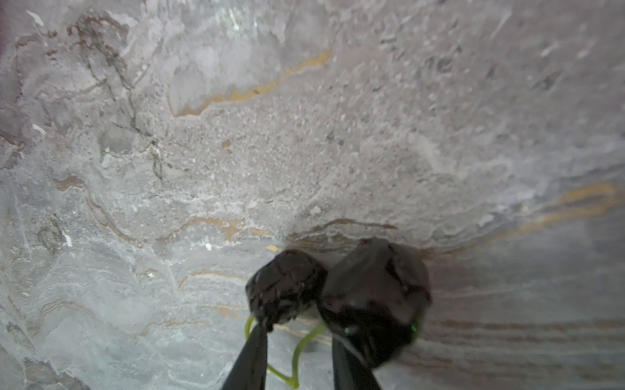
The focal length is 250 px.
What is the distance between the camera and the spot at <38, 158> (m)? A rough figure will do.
0.14
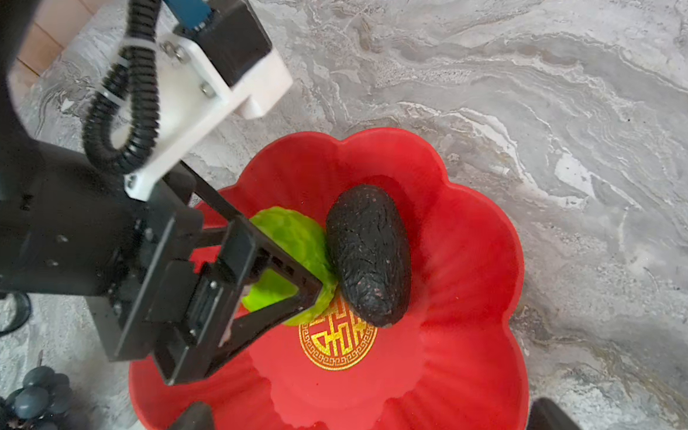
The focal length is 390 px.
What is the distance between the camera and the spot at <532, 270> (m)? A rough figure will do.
0.26
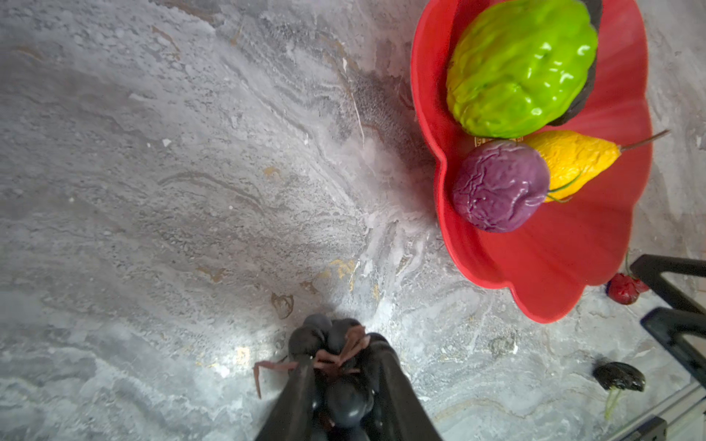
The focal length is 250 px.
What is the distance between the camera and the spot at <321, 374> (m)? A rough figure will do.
0.10
